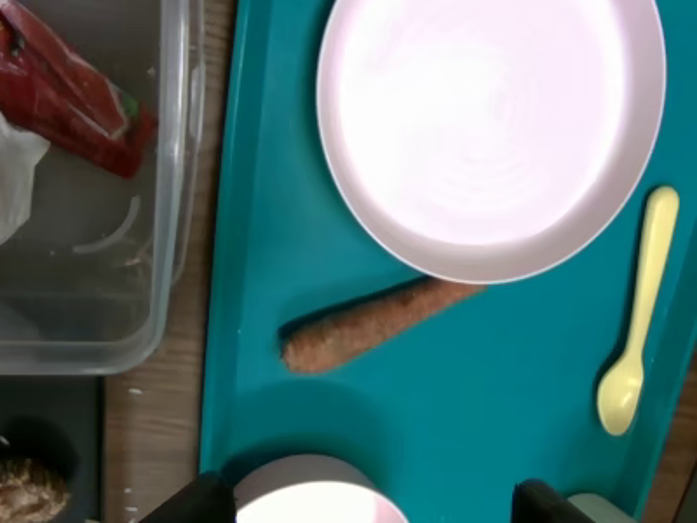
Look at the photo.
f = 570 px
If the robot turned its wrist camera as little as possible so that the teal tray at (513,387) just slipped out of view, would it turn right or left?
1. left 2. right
1. left
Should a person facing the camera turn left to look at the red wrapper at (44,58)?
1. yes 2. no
2. no
